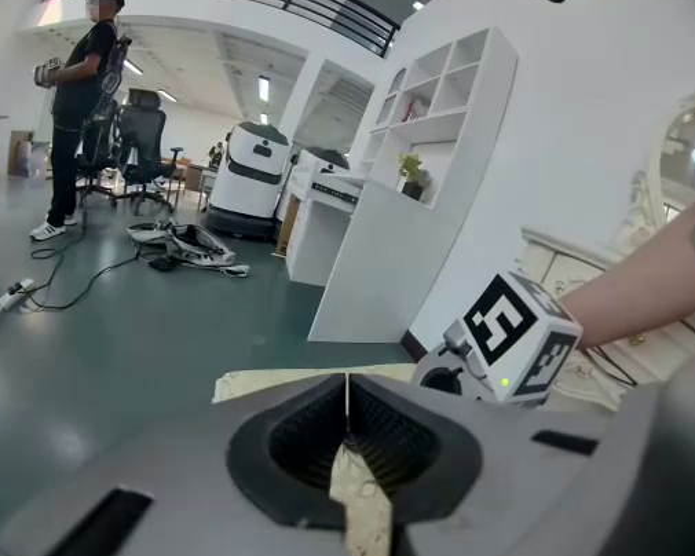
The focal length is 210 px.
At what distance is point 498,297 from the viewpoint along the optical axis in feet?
0.450

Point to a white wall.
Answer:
[591,150]

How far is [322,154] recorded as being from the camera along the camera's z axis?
1.802 metres

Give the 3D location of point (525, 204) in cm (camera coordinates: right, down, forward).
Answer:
(75.7, -30.2, 69.5)

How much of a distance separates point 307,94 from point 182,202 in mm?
2233

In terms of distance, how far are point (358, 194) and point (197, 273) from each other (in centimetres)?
102.4

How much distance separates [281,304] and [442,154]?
1346 millimetres

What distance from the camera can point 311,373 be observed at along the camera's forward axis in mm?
271

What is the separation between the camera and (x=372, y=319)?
3.441 feet

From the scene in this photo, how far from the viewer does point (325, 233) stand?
135.8cm

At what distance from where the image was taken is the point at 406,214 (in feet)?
2.716

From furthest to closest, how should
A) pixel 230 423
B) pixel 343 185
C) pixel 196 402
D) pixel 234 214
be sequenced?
1. pixel 234 214
2. pixel 343 185
3. pixel 196 402
4. pixel 230 423

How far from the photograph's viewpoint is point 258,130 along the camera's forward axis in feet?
4.858

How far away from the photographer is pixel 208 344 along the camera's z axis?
69.4cm

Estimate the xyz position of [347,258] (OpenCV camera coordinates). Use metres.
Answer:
(0.000, -0.080, 0.826)

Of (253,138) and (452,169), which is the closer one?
(452,169)

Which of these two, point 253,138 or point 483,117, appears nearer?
point 483,117

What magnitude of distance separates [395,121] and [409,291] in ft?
3.920
